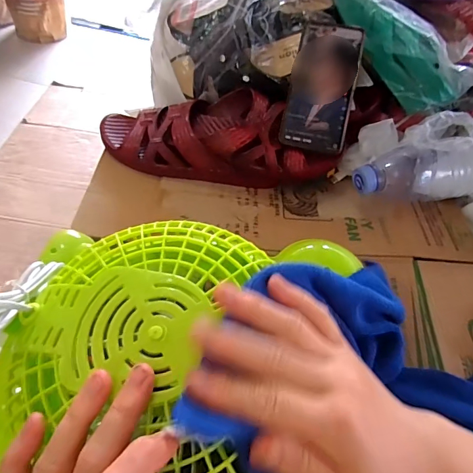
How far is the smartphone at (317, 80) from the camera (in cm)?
48.9
